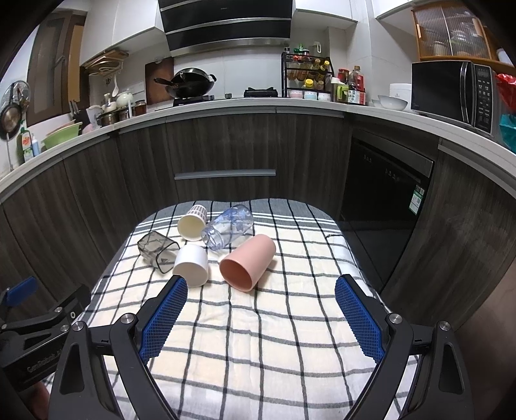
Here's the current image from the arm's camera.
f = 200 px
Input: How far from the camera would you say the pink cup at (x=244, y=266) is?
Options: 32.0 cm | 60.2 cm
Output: 32.0 cm
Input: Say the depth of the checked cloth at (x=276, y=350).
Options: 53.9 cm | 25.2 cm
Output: 25.2 cm
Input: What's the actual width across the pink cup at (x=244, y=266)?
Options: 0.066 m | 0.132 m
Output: 0.066 m
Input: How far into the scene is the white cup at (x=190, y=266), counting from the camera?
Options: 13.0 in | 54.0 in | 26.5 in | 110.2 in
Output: 13.0 in
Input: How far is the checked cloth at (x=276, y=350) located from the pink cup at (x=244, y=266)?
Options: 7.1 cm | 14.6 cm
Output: 14.6 cm
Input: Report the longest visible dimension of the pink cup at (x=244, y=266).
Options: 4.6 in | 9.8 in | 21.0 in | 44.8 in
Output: 4.6 in
